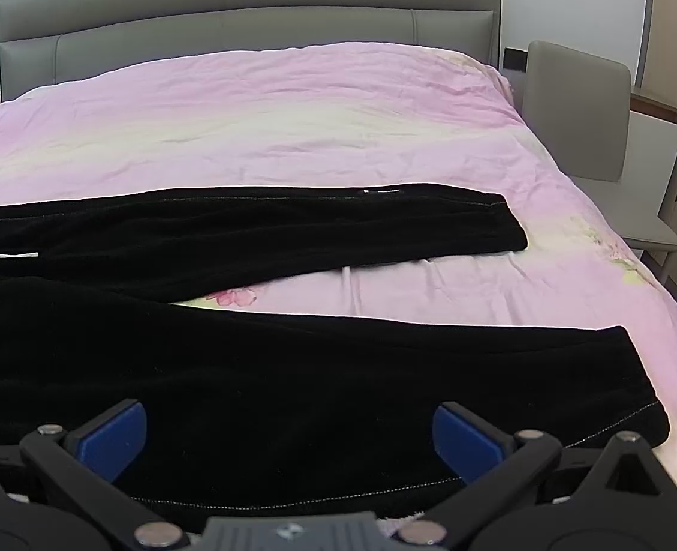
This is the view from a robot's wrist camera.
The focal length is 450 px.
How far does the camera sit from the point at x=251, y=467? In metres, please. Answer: Estimated at 0.321 metres.
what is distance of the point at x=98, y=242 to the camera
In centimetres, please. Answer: I'd estimate 55.3 centimetres.
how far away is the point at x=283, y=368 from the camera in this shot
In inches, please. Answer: Approximately 15.6 inches.
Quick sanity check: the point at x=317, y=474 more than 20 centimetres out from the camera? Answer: Yes.
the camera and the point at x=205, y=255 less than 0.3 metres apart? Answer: No.
